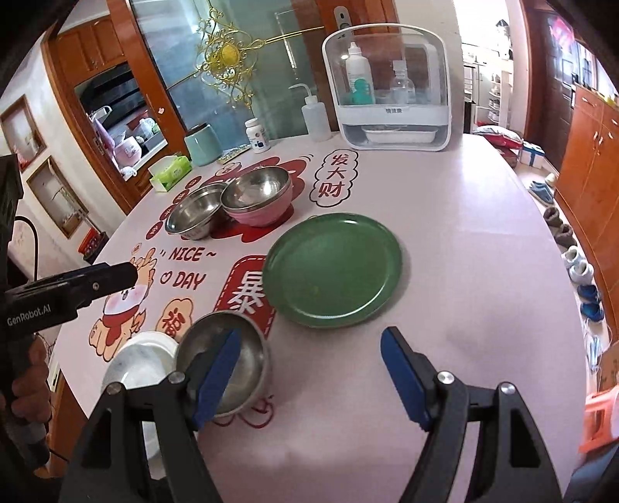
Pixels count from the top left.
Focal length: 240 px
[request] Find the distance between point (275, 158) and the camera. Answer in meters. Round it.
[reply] Approximately 0.57 meters.
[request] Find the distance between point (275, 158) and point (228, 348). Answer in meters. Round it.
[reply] About 0.57 meters apart.
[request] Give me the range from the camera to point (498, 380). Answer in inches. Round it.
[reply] 7 inches from the camera.
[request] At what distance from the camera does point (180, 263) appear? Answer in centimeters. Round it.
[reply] Depth: 40 centimeters.
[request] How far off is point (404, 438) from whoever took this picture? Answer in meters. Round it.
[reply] Looks like 0.17 meters.
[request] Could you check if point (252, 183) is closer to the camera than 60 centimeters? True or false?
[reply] True.
